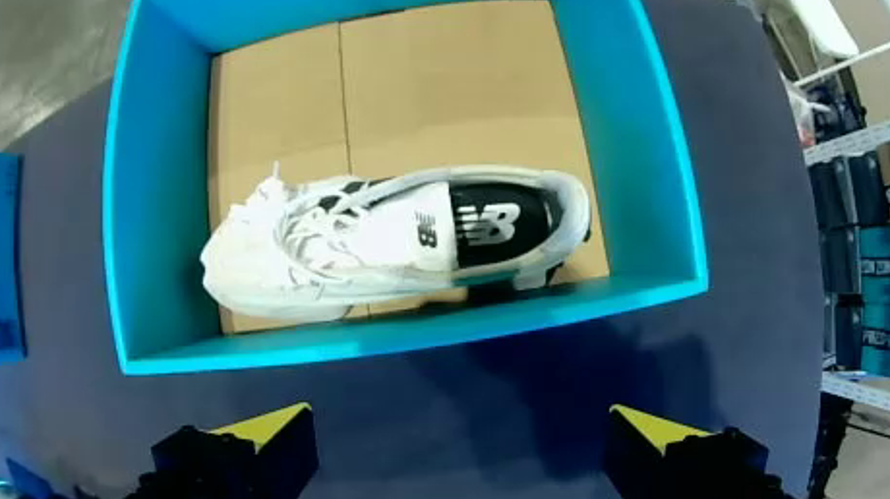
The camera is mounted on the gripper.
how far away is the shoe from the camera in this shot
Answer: about 0.25 meters
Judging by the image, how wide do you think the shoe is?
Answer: about 0.07 meters
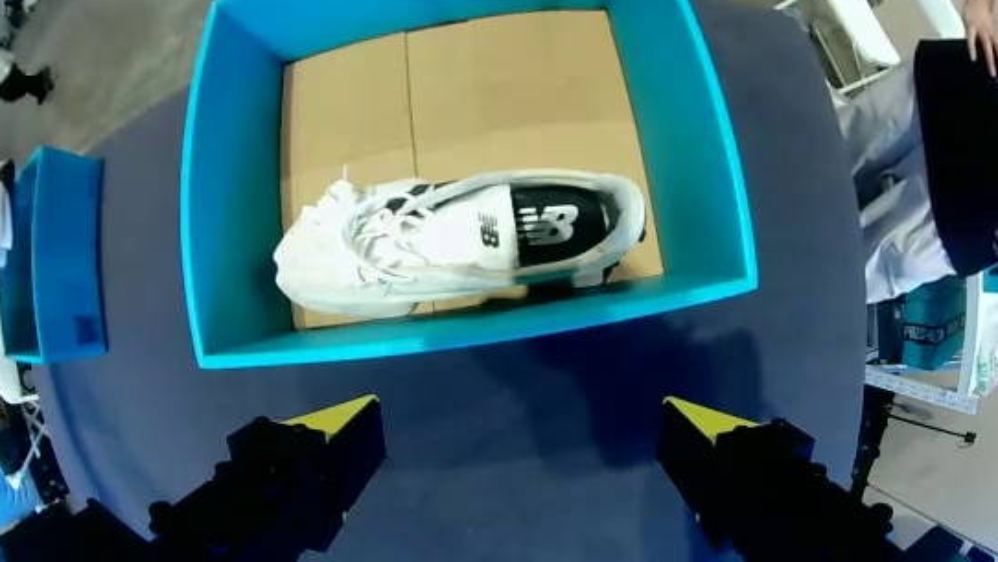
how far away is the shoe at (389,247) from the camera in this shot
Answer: about 0.25 meters
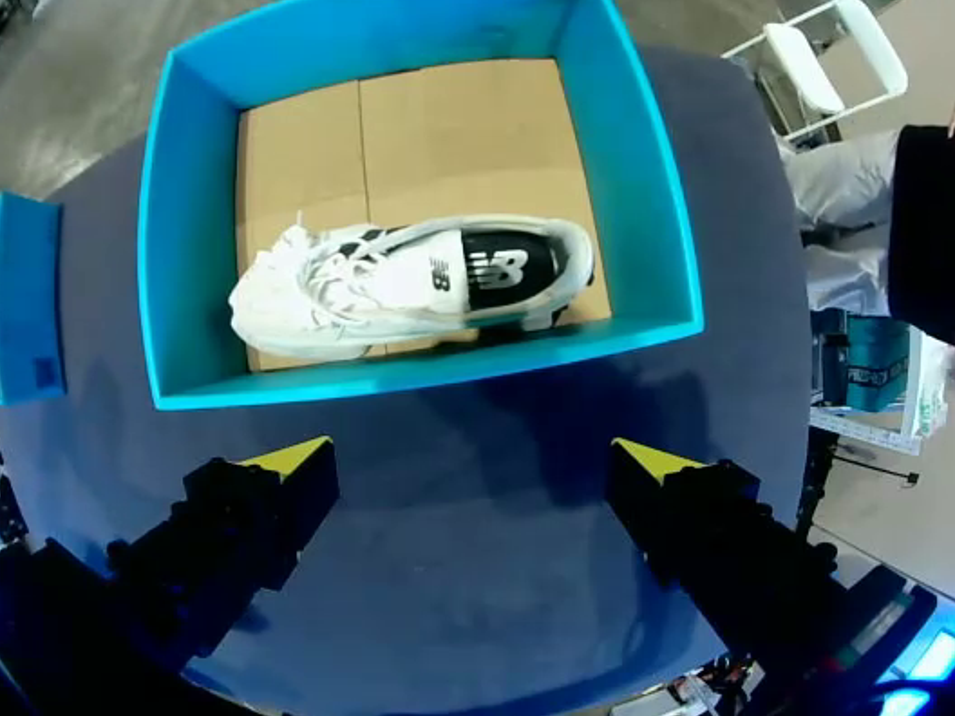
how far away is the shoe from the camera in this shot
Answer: about 0.25 meters
